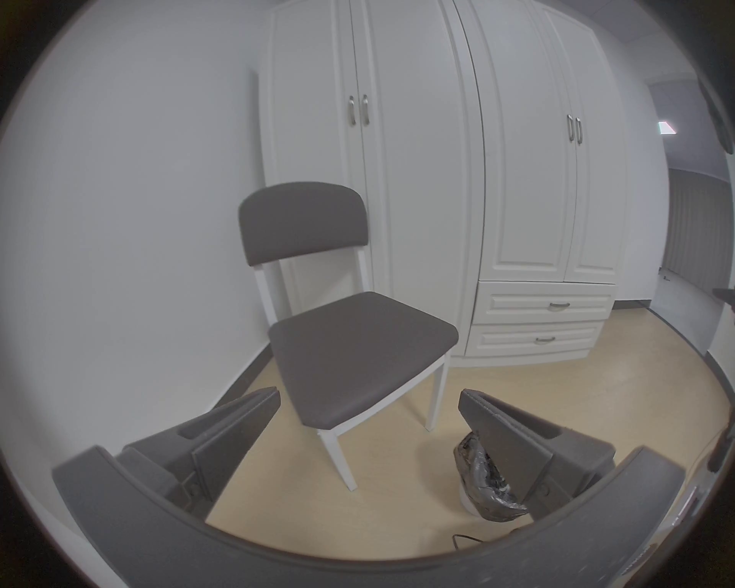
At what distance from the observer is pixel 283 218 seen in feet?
1.565

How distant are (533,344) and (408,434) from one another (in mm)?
692

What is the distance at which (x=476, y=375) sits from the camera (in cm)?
81.3

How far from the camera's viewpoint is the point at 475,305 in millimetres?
718

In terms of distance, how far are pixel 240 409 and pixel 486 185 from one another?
771 mm

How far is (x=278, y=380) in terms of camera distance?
87.4 cm

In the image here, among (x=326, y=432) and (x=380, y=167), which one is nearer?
(x=326, y=432)

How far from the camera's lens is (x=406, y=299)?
0.768m

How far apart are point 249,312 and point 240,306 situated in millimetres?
67

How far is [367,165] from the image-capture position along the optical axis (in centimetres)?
58.9

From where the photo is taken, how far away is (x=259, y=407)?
75 millimetres

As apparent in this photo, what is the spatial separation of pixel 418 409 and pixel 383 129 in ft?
3.322

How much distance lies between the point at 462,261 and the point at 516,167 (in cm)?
38.8

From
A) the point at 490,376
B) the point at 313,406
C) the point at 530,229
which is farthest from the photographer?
the point at 490,376

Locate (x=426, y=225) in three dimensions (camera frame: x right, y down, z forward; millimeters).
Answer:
(202, -236, 640)

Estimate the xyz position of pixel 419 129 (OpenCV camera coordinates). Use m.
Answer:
(0.167, -0.529, 0.511)

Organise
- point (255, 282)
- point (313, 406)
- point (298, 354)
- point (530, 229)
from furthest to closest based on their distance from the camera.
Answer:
1. point (255, 282)
2. point (530, 229)
3. point (298, 354)
4. point (313, 406)

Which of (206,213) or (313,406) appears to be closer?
(313,406)

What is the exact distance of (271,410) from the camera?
85 mm

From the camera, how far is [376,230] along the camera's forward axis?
676mm

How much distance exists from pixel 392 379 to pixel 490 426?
279 millimetres

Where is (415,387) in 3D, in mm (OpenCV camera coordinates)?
(210, 405, 802)

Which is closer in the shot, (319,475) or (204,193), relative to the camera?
(319,475)
